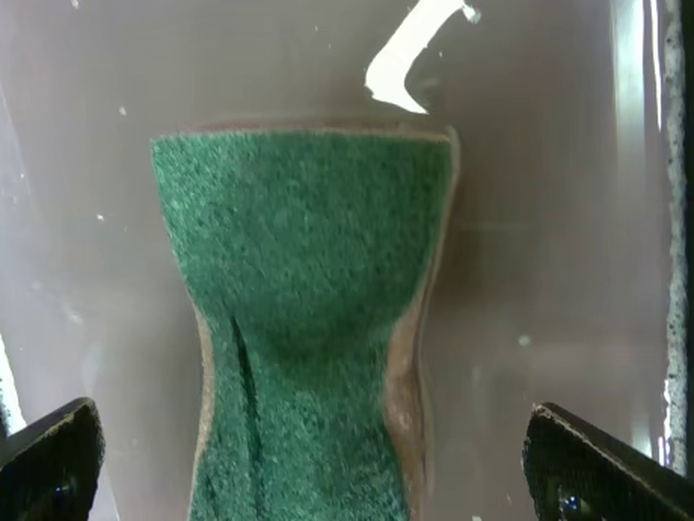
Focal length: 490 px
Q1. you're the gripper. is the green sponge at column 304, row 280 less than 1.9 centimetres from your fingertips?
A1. Nope.

